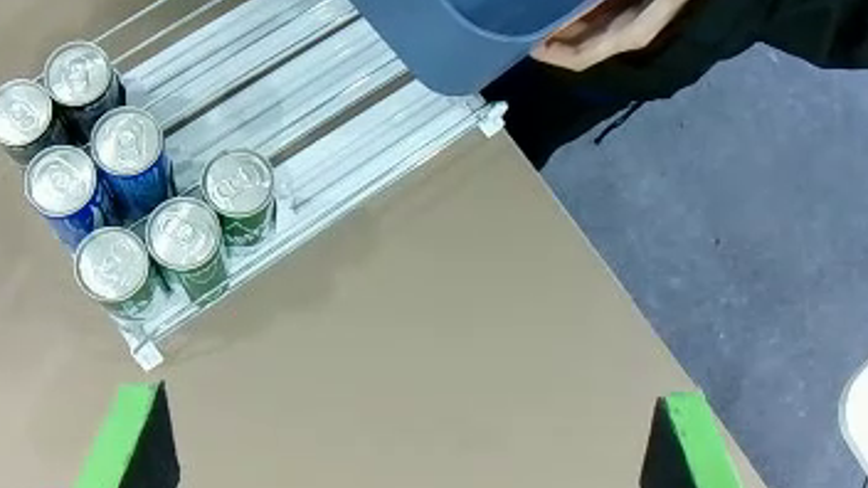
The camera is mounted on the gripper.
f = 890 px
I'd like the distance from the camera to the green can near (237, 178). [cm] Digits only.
61.4

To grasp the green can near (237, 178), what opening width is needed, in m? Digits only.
0.046

